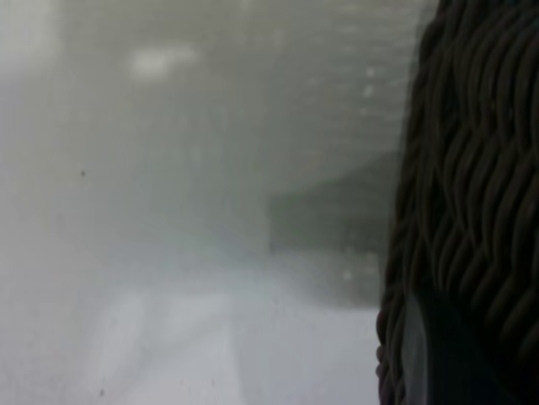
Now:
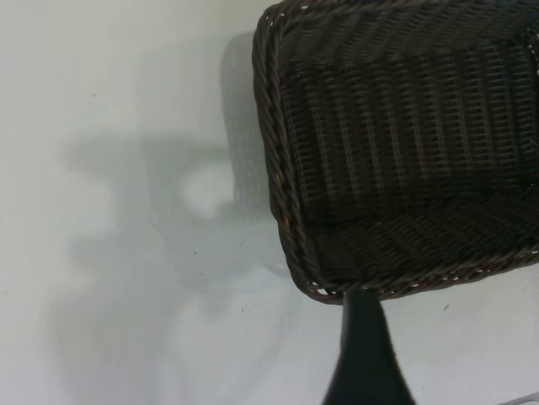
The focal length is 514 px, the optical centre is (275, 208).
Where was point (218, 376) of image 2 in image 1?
out of view
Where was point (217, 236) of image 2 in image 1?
[176, 329]
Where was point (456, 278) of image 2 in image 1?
out of view
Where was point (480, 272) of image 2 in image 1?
out of view
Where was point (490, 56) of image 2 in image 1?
out of view
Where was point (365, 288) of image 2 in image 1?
on the gripper
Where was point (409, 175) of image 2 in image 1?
out of view
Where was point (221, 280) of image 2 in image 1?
out of view
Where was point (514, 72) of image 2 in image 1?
out of view
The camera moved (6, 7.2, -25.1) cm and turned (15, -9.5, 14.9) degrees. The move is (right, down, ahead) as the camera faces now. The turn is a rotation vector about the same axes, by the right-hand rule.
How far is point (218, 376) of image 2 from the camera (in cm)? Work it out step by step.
Match in image 1: out of view, so can't triangulate
Depth ≈ 42.7 cm
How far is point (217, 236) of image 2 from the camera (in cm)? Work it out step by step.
Match in image 1: (176, 329)
Lens distortion: small
With the camera's turn undone = (176, 329) rotated by (-15, 9.5, -14.9) degrees = (312, 493)
Parallax in y = 493 − 236 = 257 px
Pixels from centre = 493 − 208 = 285 px
Depth = (focal length × move down − pixels from centre × move ahead) / parallax = (514 × 7.2 − 285 × (-25.1)) / 257 = (3700.8 − (-7153.5)) / 257 = 10854.3 / 257 = 42.2 cm
